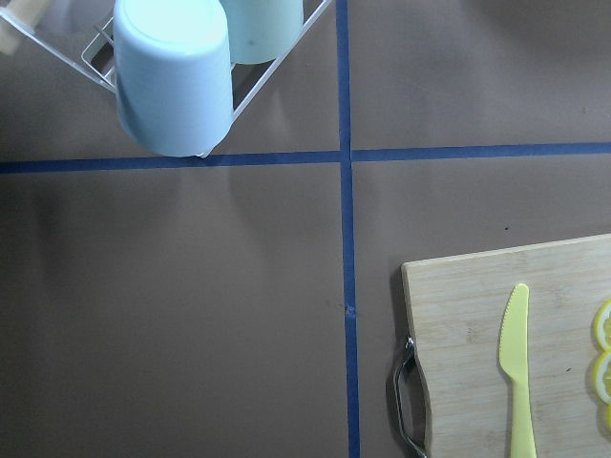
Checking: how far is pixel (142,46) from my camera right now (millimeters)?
222 millimeters
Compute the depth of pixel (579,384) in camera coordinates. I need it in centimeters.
37.0 centimeters
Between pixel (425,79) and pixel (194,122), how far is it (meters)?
0.215 meters
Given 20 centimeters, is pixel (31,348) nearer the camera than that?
no
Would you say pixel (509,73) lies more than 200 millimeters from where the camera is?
yes
